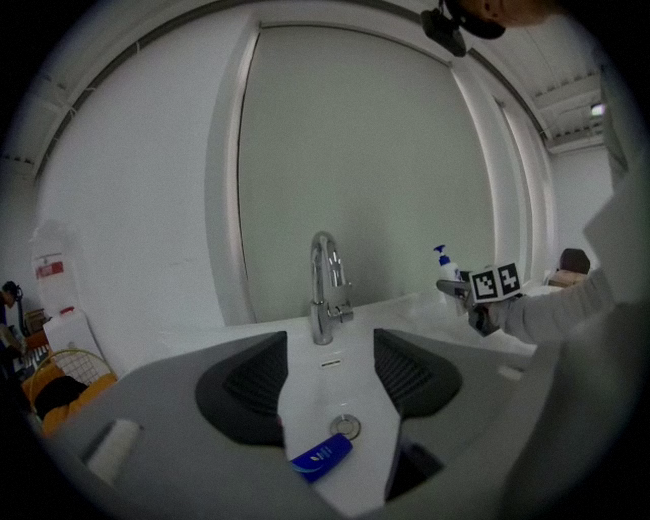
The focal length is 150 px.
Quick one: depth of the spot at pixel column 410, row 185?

~22.7 inches

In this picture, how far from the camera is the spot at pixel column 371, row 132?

~20.6 inches

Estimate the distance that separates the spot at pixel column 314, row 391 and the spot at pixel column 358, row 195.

~24.0 inches

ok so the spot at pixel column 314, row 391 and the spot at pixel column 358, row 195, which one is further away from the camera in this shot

The spot at pixel column 358, row 195

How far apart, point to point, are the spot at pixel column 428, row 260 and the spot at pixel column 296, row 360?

~25.9 inches

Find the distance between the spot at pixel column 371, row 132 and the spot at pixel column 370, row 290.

~26.0 inches

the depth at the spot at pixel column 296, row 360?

~11.3 inches

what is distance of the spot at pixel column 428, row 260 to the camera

~24.8 inches

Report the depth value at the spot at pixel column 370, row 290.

~23.0 inches

